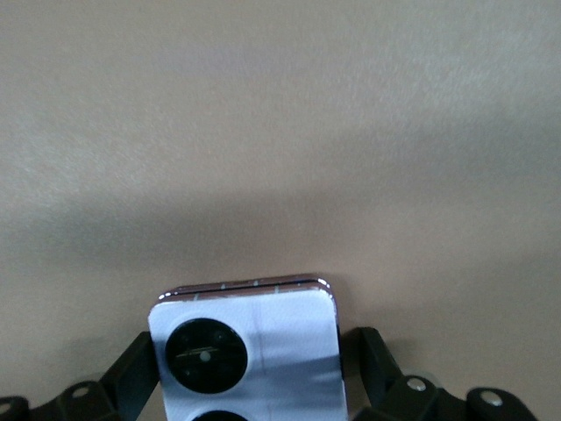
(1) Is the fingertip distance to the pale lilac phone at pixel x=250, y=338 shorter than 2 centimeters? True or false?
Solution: False
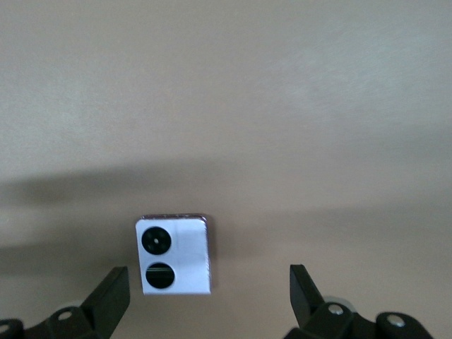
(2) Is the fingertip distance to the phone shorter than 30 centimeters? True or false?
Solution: True
